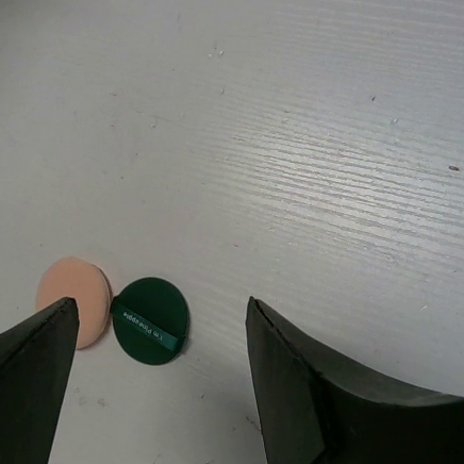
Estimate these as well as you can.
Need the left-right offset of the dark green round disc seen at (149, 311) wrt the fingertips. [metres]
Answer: left: 0.012 metres
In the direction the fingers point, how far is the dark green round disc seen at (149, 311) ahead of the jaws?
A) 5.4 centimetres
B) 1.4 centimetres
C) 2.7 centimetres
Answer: A) 5.4 centimetres
